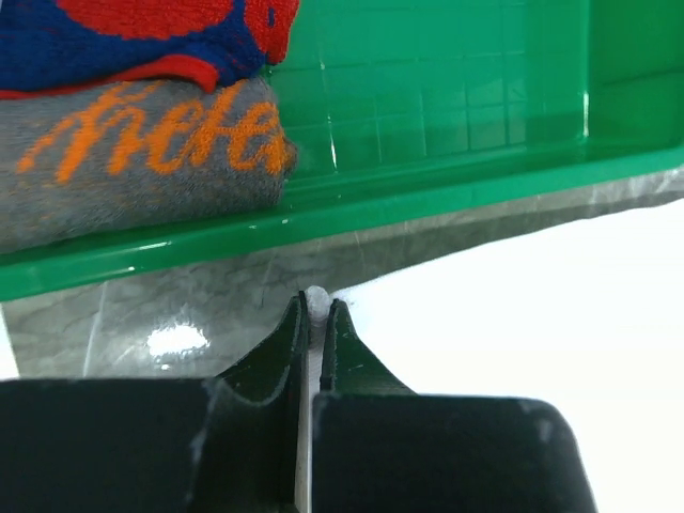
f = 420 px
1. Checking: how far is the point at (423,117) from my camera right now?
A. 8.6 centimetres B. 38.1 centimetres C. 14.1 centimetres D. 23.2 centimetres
D
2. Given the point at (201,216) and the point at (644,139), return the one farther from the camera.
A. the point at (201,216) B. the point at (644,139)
B
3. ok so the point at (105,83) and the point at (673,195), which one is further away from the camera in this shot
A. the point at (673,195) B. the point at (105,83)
A
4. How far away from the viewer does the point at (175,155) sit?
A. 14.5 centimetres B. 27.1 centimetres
A
